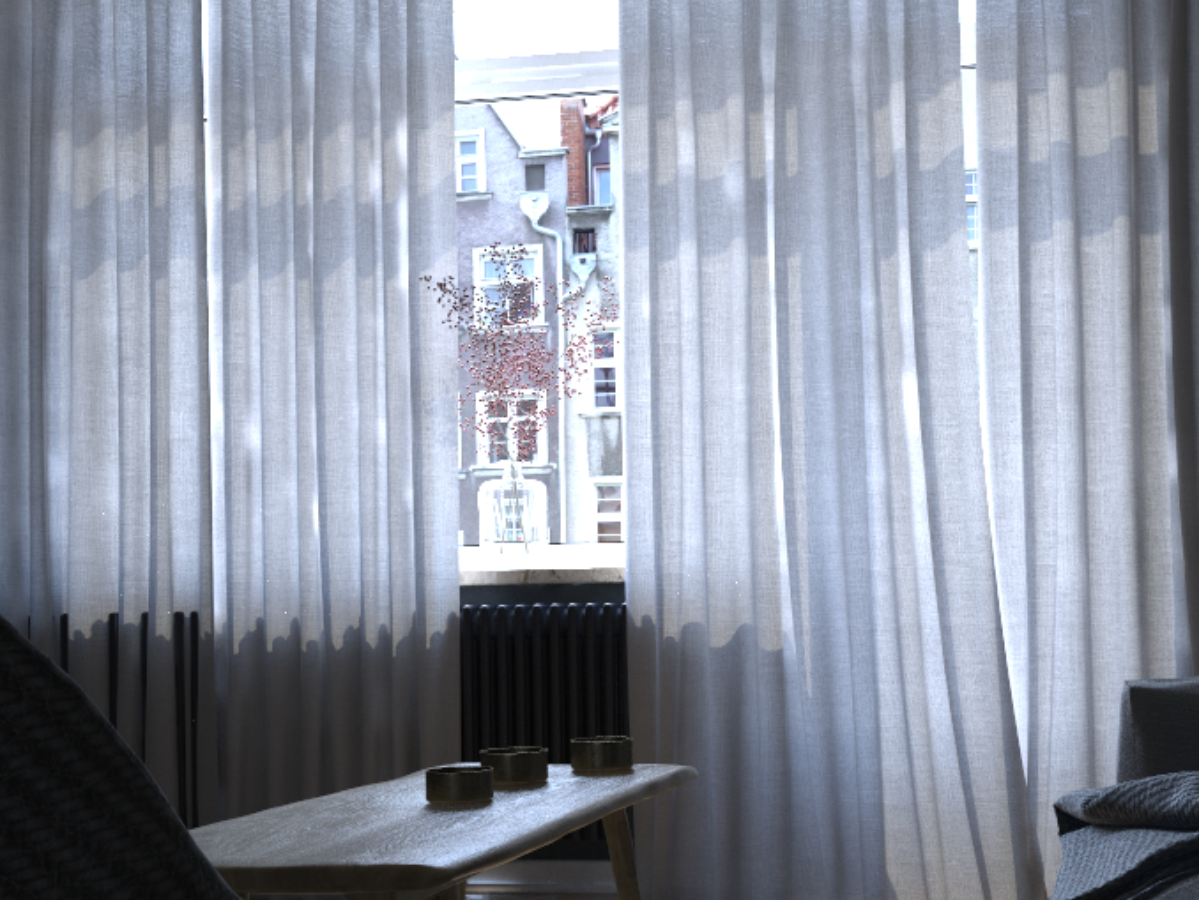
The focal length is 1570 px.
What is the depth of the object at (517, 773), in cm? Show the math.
Opposite edges: (426, 785), (631, 746)
Physical size ~ 22.0 cm
Apparent size = sqrt((631 - 426)**2 + (785 - 746)**2) = 209 px
Depth = focal length * physical size / apparent size = 1570 * 22.0 / 209 = 165.3 cm
